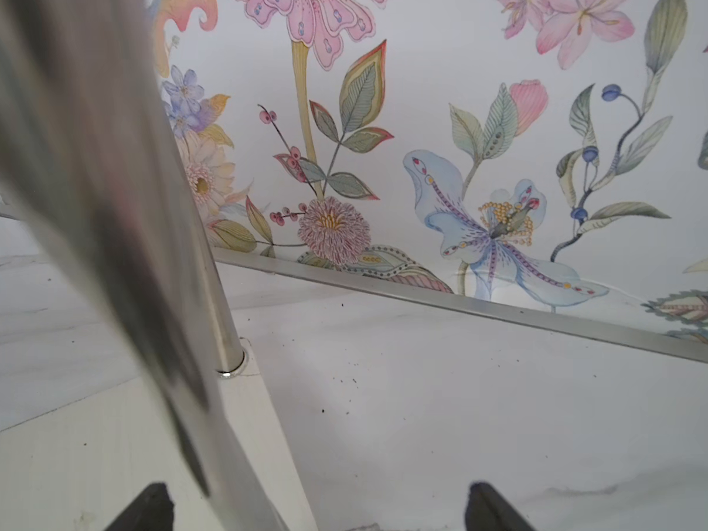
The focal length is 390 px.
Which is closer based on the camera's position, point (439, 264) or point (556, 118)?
point (556, 118)

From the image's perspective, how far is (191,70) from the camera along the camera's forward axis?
16.05 inches

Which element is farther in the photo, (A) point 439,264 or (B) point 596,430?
(A) point 439,264

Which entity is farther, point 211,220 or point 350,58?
point 211,220

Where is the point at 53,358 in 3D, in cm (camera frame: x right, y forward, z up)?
(-31.8, 38.1, -9.2)

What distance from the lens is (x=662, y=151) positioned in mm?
344

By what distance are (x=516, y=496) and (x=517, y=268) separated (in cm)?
22.4

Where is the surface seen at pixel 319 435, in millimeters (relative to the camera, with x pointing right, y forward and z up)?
(-31, 328, -136)

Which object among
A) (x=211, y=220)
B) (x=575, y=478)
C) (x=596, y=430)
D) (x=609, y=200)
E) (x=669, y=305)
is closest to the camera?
(x=575, y=478)

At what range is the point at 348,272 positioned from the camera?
1.650ft

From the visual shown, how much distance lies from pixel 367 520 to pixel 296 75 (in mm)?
367

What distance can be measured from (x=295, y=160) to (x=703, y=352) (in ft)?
1.445

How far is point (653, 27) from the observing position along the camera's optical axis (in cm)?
29.8

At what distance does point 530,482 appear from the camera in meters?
0.306

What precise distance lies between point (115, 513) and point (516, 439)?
29.7cm

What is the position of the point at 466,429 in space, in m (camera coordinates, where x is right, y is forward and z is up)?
(0.092, 0.335, -0.128)

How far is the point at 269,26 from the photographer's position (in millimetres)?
364

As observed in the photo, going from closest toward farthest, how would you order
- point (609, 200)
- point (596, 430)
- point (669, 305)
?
point (596, 430) → point (609, 200) → point (669, 305)

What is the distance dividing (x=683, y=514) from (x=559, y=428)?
84mm

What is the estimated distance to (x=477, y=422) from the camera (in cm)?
33.9

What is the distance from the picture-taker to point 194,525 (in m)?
0.220

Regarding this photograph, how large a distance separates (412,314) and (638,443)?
0.674 ft

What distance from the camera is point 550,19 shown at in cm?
31.1
